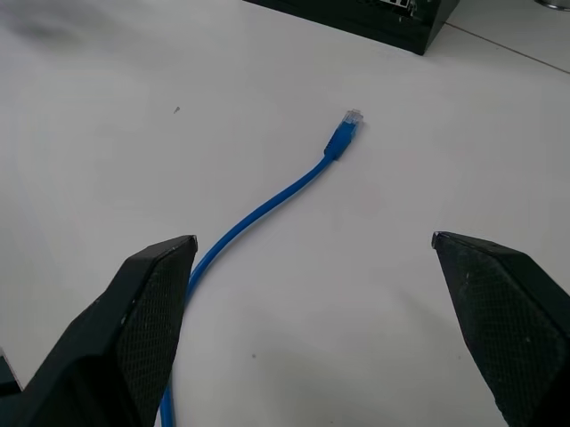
- I need to know: is point column 400, row 41 nearer the camera than point column 170, row 330 is?
- No.
- I'm trying to tell which is farther from the camera, point column 149, row 281 or point column 362, row 20. Answer in a sentence.
- Given point column 149, row 281 and point column 362, row 20, the farther one from the lens is point column 362, row 20.
- What distance is point column 237, row 251 from the camera at? Answer in a sentence.
- In camera coordinates, point column 237, row 251 has a depth of 190 mm.
- distance from point column 237, row 251 to point column 261, row 265? Answer in a sentence.
- The direct distance between point column 237, row 251 and point column 261, row 265 works out to 16 mm.
- Estimate depth: point column 526, row 323. Answer in a sentence.
- The distance between the lens and point column 526, row 323 is 65 mm.
